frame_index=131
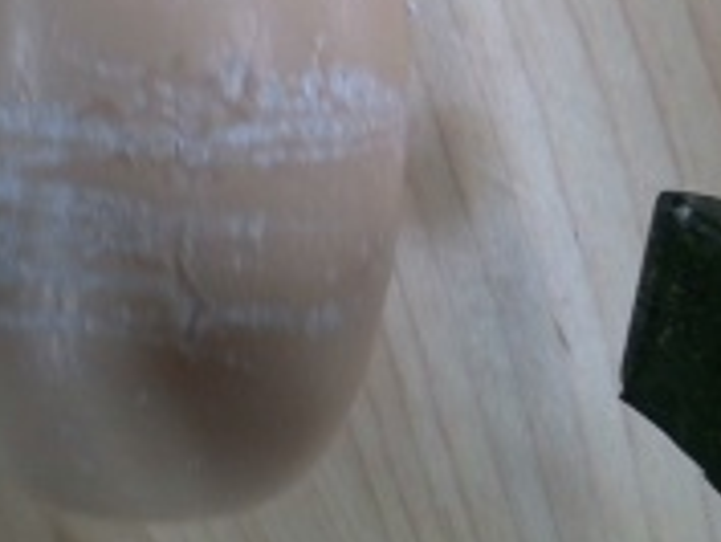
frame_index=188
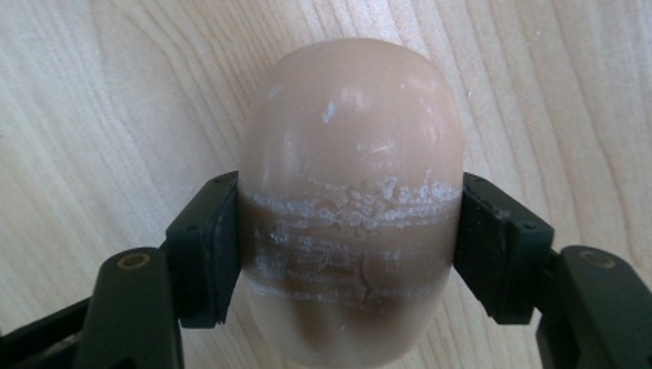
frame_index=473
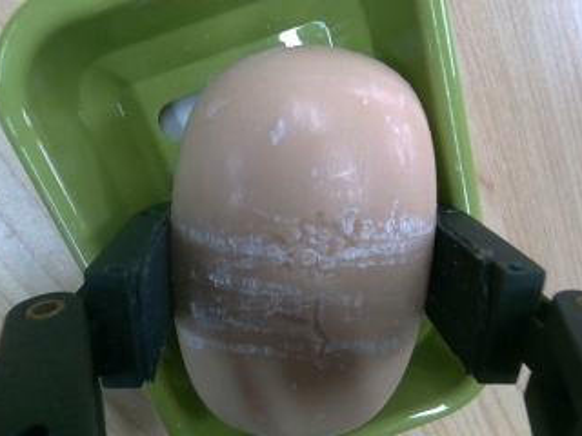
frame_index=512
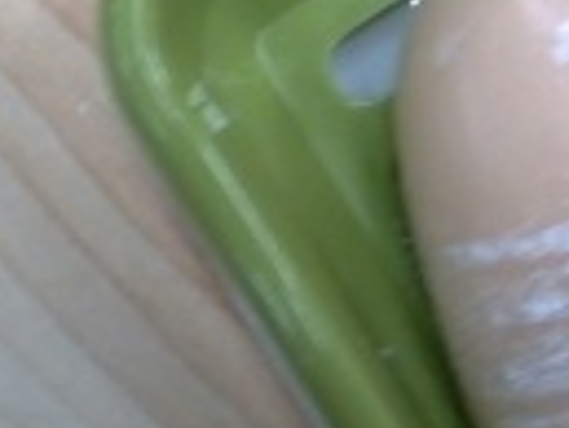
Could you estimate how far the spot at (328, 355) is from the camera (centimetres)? 11.9
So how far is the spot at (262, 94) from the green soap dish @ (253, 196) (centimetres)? 2.7
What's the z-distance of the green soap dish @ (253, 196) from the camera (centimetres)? 12.0
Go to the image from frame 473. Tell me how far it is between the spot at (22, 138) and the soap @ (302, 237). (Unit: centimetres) 5.8
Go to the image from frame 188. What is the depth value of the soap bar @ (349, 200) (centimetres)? 7.3
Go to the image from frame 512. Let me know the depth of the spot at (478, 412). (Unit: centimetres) 13.3
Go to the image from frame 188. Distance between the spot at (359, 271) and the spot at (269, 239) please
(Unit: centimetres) 2.2
